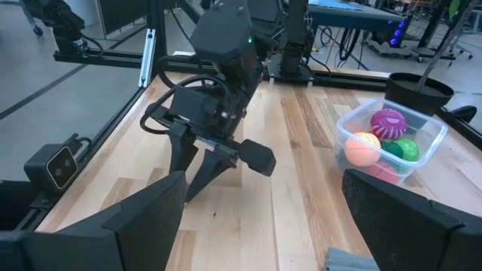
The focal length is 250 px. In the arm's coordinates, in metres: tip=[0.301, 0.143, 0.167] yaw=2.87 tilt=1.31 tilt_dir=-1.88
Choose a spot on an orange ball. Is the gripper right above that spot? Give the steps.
Orange ball: pixel (362, 147)
Where the gripper would land: below the picture
Gap right in the picture ~ 0.169 m
Gap up in the picture ~ 0.185 m
Picture right, in the arm's axes = (cos(yaw), sin(yaw)) = (cos(2.87), sin(2.87)) = (-0.963, 0.268)
Picture up, in the arm's axes = (-sin(yaw), cos(yaw)) = (-0.268, -0.963)
Move = gap right * picture right + gap up * picture up = 0.169 * (-0.963, 0.268) + 0.185 * (-0.268, -0.963) = (-0.212, -0.133) m
Target = tip + move = (0.301, 0.143) + (-0.212, -0.133) = (0.089, 0.010) m
Length of the move = sqrt((-0.212)**2 + (-0.133)**2) = 0.250 m
Lined up (within 0.02 m)? 0.250 >= 0.02, so no
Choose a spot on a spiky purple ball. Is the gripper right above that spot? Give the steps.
Spiky purple ball: pixel (388, 123)
Where the gripper would land: below the picture
Gap right in the picture ~ 0.249 m
Gap up in the picture ~ 0.269 m
Picture right, in the arm's axes = (cos(yaw), sin(yaw)) = (cos(2.87), sin(2.87)) = (-0.963, 0.268)
Picture up, in the arm's axes = (-sin(yaw), cos(yaw)) = (-0.268, -0.963)
Move = gap right * picture right + gap up * picture up = 0.249 * (-0.963, 0.268) + 0.269 * (-0.268, -0.963) = (-0.312, -0.192) m
Target = tip + move = (0.301, 0.143) + (-0.312, -0.192) = (-0.011, -0.049) m
Length of the move = sqrt((-0.312)**2 + (-0.192)**2) = 0.366 m
Lined up (within 0.02 m)? 0.366 >= 0.02, so no
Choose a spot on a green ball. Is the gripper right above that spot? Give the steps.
Green ball: pixel (404, 149)
Where the gripper would land: below the picture
Gap right in the picture ~ 0.270 m
Gap up in the picture ~ 0.231 m
Picture right, in the arm's axes = (cos(yaw), sin(yaw)) = (cos(2.87), sin(2.87)) = (-0.963, 0.268)
Picture up, in the arm's axes = (-sin(yaw), cos(yaw)) = (-0.268, -0.963)
Move = gap right * picture right + gap up * picture up = 0.270 * (-0.963, 0.268) + 0.231 * (-0.268, -0.963) = (-0.322, -0.150) m
Target = tip + move = (0.301, 0.143) + (-0.322, -0.150) = (-0.021, -0.007) m
Length of the move = sqrt((-0.322)**2 + (-0.150)**2) = 0.355 m
Lined up (within 0.02 m)? 0.355 >= 0.02, so no
